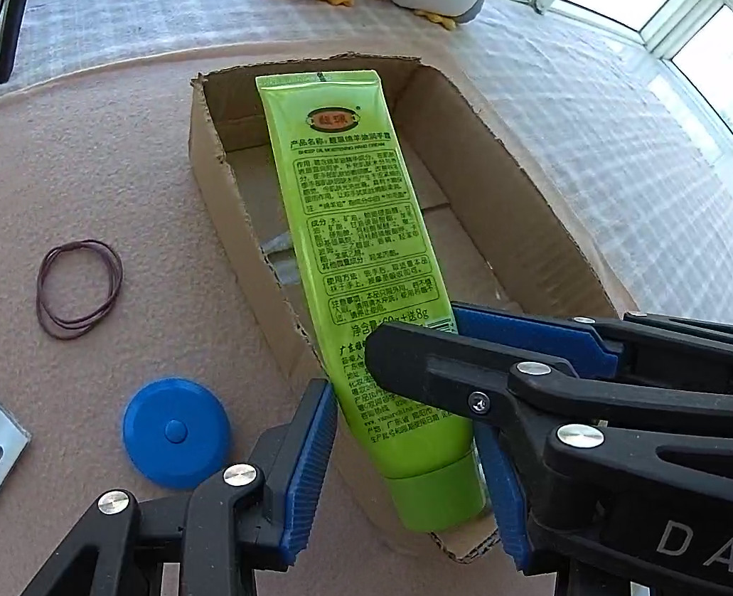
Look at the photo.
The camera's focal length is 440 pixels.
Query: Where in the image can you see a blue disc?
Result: (175,431)
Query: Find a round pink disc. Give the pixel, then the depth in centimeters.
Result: Not in the image.
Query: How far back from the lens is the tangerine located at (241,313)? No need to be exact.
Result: No tangerine in view.
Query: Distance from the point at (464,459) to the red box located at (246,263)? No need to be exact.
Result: Not in this picture.
